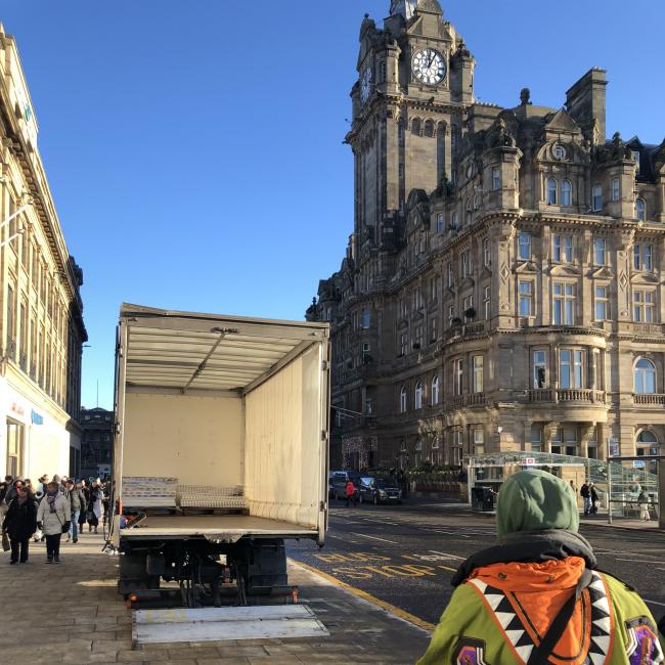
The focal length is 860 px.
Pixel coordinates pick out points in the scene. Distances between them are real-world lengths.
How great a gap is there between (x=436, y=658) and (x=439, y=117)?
249ft

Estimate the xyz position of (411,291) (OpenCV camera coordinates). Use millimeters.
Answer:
(6341, -3314, 68812)

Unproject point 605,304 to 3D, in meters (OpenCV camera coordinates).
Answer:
(17.03, -1.76, 53.75)

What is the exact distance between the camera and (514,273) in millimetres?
52312

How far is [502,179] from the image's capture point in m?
52.3

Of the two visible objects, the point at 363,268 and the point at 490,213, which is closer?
the point at 490,213

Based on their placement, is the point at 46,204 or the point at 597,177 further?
the point at 597,177

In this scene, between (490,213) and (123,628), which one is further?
(490,213)

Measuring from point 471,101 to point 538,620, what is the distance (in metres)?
77.8

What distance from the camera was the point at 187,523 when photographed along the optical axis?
524 inches

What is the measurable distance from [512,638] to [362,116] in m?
77.8

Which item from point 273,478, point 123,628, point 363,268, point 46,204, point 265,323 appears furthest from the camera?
point 363,268

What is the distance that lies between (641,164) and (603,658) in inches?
2430

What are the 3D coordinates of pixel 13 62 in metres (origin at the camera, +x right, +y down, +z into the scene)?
(-12.21, -10.33, 32.97)

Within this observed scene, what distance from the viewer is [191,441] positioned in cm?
1692

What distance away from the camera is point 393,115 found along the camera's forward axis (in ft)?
241

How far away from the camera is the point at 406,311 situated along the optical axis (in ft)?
230

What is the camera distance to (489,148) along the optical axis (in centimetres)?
5309

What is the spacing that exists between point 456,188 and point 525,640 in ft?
189

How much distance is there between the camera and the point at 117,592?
42.0 ft

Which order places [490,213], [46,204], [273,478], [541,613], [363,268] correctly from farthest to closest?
1. [363,268]
2. [490,213]
3. [46,204]
4. [273,478]
5. [541,613]

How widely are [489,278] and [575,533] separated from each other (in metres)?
50.9

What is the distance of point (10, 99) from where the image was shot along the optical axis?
1163 inches
